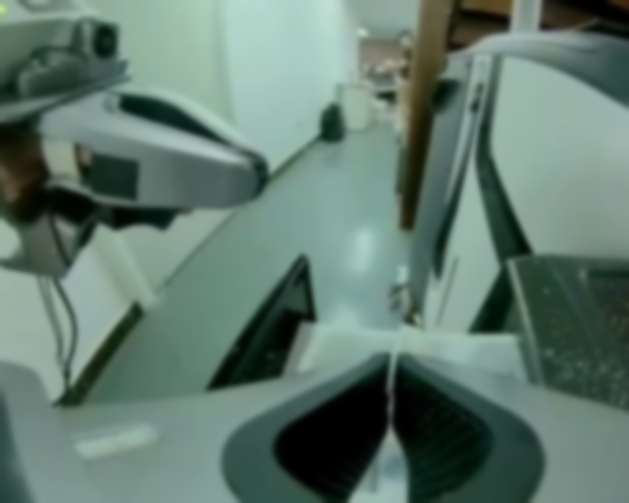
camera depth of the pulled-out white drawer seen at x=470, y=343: 6.1in
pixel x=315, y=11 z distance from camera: 96.3in
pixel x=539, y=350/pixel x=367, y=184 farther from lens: pixel x=367, y=184
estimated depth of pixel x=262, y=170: 5.0in
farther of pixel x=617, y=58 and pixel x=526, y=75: pixel x=526, y=75
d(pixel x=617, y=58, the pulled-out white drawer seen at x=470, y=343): 15.3in
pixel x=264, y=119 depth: 87.1in
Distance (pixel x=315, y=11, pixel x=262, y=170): 140.8in
